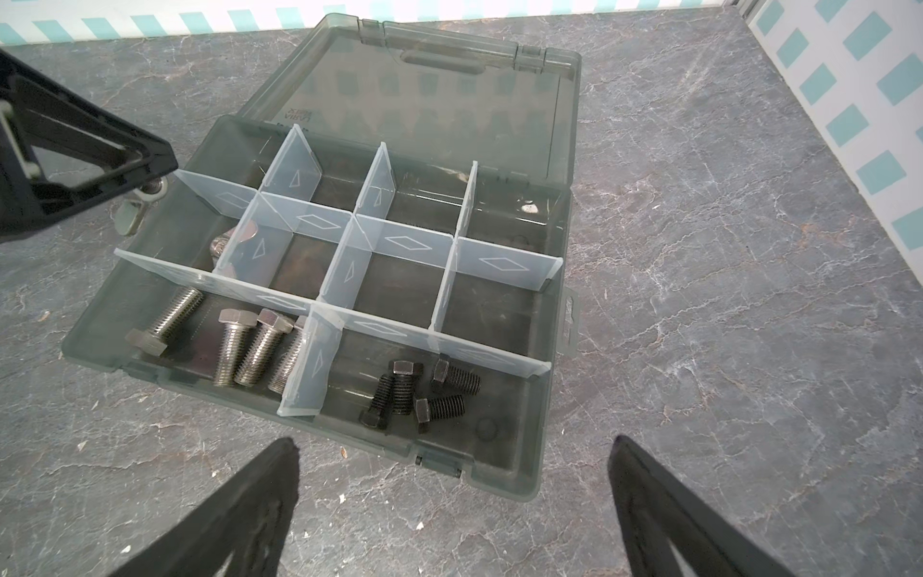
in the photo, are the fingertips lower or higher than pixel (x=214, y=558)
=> Higher
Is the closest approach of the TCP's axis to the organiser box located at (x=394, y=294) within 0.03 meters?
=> No
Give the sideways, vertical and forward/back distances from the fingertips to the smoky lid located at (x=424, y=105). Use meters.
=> Left: 0.026 meters / up: 0.085 meters / forward: 0.319 meters
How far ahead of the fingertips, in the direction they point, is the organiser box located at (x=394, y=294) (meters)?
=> 0.164 meters
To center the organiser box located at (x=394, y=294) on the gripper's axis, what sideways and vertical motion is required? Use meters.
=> Left: 0.045 meters / down: 0.041 meters
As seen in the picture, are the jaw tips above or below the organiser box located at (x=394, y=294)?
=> Below
